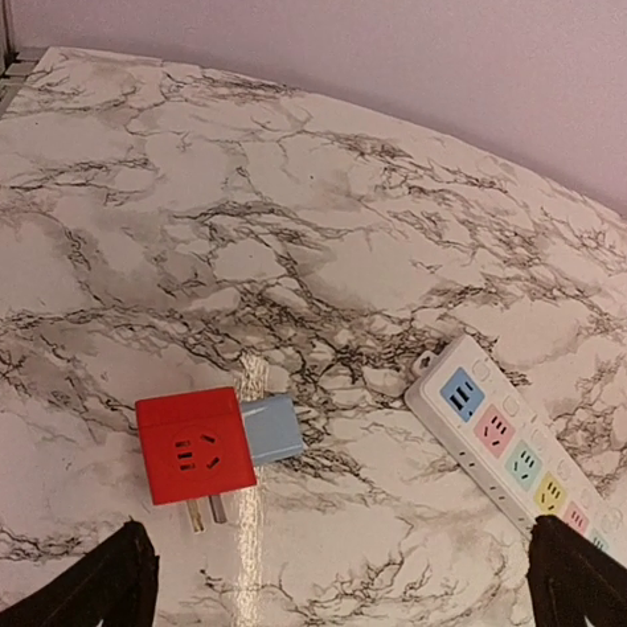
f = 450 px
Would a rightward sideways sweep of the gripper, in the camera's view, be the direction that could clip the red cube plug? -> No
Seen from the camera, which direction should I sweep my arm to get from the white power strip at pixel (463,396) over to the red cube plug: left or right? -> Left
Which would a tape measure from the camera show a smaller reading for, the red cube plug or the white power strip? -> The red cube plug
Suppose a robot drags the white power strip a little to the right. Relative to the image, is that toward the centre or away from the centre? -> Away from the centre
